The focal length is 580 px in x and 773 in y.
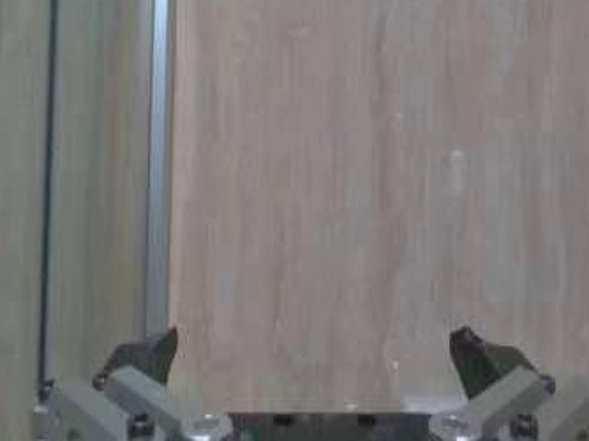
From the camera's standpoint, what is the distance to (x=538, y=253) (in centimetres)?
87.8

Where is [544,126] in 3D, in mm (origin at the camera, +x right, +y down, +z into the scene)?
(385, -111, 887)

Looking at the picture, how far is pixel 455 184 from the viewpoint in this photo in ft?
2.912

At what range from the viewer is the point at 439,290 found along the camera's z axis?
88.0cm

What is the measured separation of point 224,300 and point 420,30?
0.444 metres

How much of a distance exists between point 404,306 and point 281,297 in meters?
0.188

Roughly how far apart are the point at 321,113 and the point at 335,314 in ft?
0.773

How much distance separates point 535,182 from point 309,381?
41.5 centimetres

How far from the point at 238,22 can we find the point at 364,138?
9.77 inches

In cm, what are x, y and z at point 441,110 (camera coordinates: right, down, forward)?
(22.7, -13.0, 89.5)

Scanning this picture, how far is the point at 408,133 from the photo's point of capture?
0.895m

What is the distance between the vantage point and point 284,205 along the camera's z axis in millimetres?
898

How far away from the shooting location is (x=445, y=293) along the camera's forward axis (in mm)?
880

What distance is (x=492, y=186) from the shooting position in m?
0.885

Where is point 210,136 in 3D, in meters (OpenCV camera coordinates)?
(-0.137, -0.101, 0.909)

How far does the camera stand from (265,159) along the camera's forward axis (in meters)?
0.904

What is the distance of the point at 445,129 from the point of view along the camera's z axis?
0.892 meters

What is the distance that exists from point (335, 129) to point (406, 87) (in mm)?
122
